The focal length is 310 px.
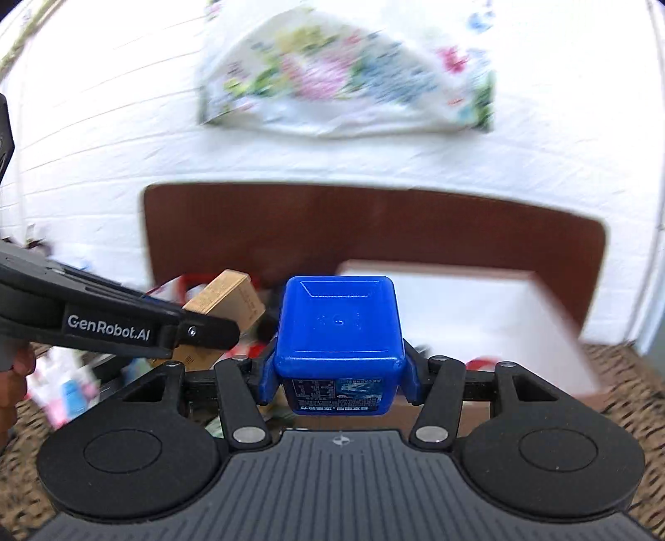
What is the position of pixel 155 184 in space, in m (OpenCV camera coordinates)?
(-0.355, -0.162, 0.504)

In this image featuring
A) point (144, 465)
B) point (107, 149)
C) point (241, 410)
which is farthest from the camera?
point (107, 149)

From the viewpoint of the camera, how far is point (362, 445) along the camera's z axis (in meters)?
0.054

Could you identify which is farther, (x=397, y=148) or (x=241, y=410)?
(x=397, y=148)

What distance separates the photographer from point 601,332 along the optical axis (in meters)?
0.501

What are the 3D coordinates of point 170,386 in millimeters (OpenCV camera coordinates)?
(-47, 32, 72)

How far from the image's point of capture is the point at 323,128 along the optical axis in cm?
42.9

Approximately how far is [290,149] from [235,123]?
0.340ft

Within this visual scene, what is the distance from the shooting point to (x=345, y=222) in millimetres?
467

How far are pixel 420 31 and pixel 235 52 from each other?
26.2 cm

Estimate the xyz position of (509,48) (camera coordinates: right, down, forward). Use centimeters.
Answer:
(27.4, -35.9, 35.3)

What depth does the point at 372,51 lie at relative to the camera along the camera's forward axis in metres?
0.338

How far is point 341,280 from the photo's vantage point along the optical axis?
13.9 cm

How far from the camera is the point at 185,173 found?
50.0cm

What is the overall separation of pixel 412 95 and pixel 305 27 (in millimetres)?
176

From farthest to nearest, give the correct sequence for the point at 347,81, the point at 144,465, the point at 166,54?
the point at 166,54 > the point at 347,81 > the point at 144,465

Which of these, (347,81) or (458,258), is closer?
(347,81)

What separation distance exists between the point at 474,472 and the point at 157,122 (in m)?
0.650

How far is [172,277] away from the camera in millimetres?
563

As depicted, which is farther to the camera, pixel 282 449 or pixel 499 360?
pixel 499 360

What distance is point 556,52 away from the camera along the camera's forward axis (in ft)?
1.096

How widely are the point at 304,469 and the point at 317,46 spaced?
1.493ft

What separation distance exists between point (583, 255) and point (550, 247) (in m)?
0.077
